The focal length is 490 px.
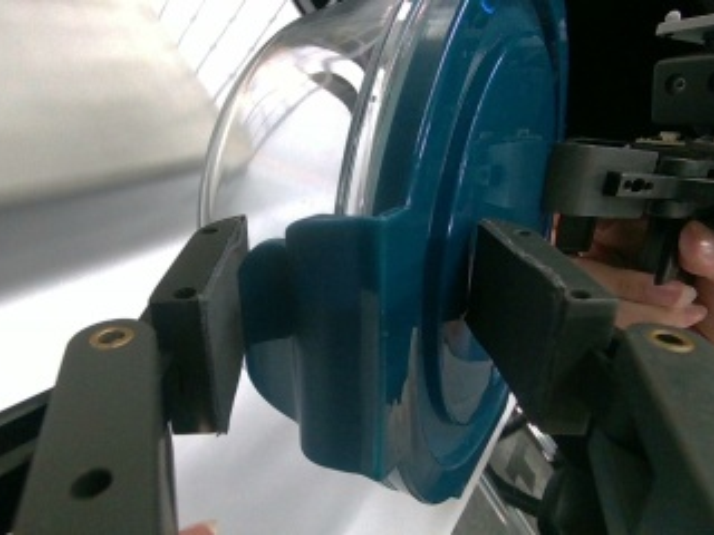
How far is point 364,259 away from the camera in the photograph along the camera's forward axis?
87mm

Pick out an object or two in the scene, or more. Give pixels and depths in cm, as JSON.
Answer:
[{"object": "round blue-lidded container", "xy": [438, 224], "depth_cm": 10.3}]

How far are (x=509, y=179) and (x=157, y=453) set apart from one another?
0.397ft

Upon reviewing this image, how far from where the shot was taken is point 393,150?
3.67 inches

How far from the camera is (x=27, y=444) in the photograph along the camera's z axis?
0.065 metres

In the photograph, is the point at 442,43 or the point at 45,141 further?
the point at 45,141

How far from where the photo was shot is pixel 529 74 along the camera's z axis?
141mm

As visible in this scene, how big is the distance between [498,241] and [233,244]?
5.4 centimetres

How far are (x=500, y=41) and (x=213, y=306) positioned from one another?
8.9 cm

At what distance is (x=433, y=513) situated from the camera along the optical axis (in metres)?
0.329

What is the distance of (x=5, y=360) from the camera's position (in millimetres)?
199

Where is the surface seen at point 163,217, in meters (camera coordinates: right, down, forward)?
(-0.118, -0.031, 0.289)

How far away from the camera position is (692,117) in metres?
0.227

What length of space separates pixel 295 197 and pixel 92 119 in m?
0.212

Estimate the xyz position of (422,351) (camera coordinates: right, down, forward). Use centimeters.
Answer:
(1.4, 1.8, 10.8)

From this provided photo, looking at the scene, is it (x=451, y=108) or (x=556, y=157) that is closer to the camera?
(x=451, y=108)

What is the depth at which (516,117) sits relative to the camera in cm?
13.7
